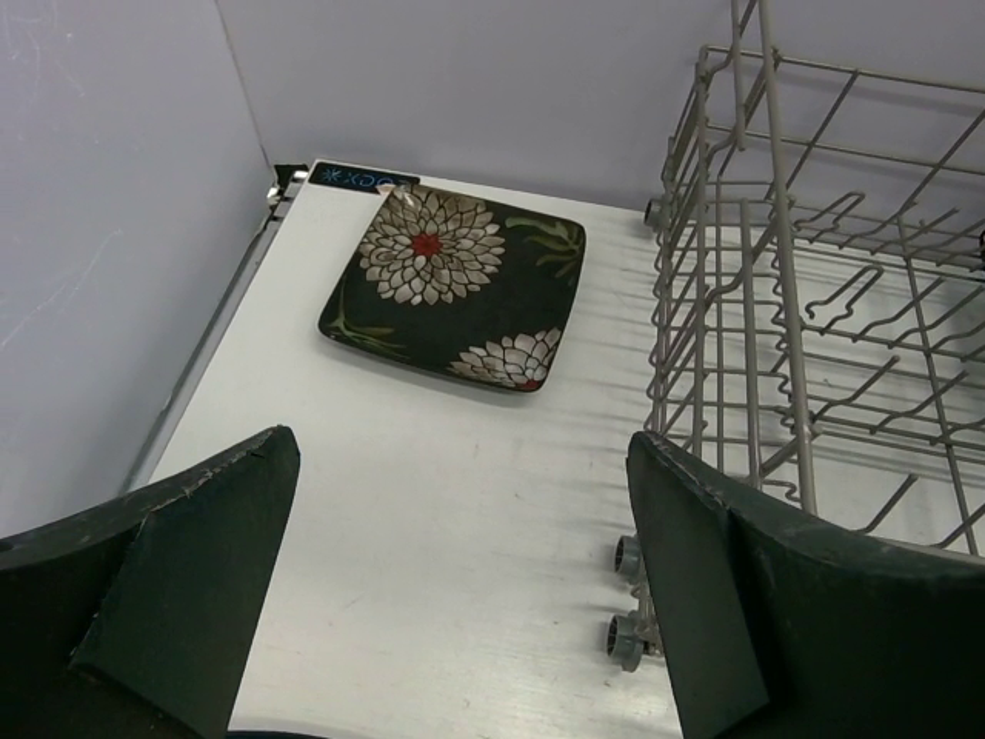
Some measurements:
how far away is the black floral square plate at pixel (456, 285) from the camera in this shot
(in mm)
532 mm
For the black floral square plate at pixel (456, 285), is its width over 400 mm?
No
